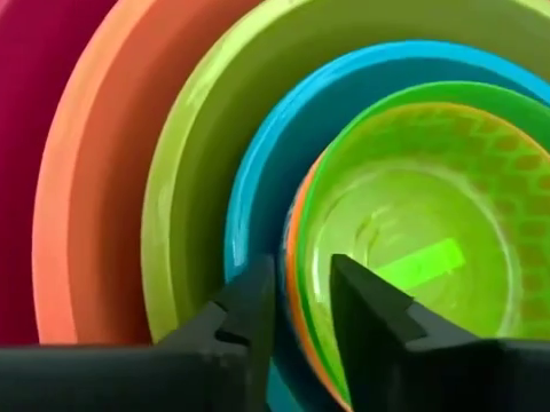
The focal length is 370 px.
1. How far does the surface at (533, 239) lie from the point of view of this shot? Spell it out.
fourteen centimetres
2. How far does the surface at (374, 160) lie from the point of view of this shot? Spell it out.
fourteen centimetres
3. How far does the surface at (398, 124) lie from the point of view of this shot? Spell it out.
thirteen centimetres
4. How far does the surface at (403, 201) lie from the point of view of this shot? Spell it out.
fifteen centimetres
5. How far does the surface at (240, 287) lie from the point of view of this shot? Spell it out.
eight centimetres
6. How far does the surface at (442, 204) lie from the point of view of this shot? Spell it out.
fifteen centimetres
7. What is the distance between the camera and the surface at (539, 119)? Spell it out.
thirteen centimetres
